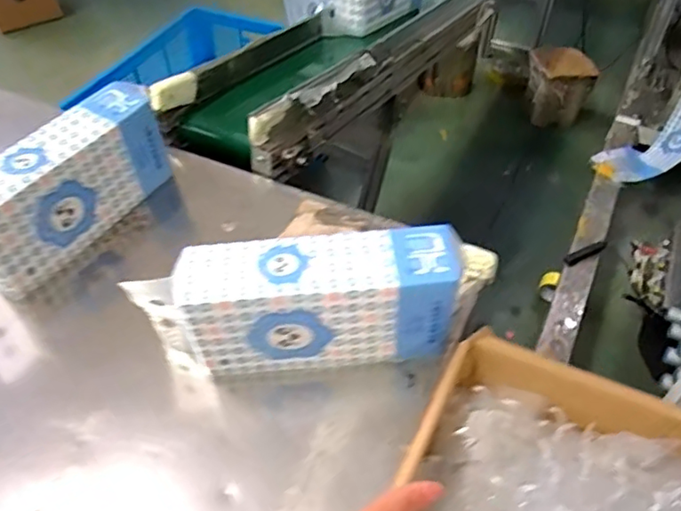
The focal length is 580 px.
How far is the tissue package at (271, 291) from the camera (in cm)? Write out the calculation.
Endpoints: (120, 287), (463, 257)
Physical size ≈ 43.3 cm
Apparent size = √((463 − 120)² + (287 − 257)²) = 344 px
Distance from the camera = focal length × physical size / apparent size = 580 × 43.3 / 344 = 73.0 cm
